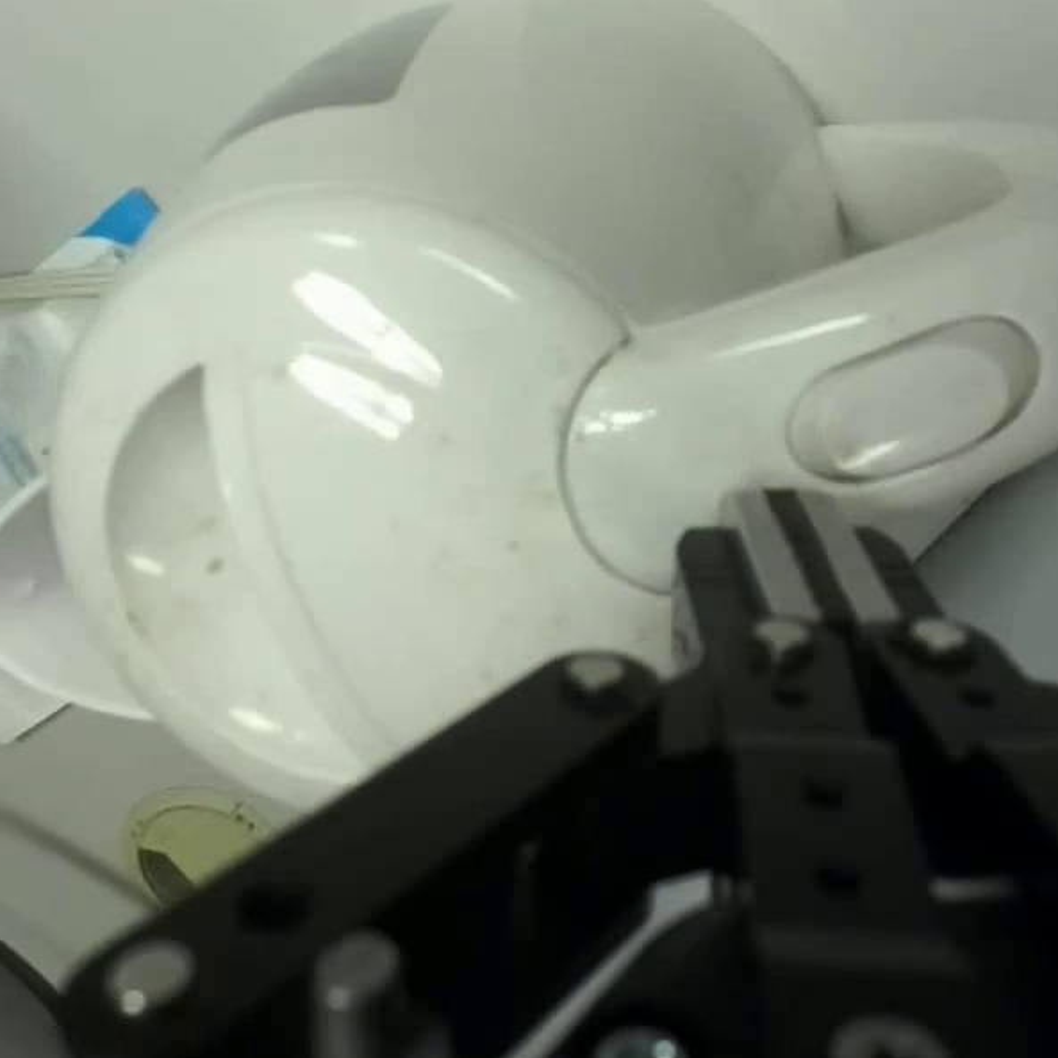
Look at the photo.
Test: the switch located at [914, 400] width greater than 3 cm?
no
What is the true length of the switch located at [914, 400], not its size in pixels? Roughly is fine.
4 cm
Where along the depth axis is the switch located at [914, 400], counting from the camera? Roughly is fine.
18 cm
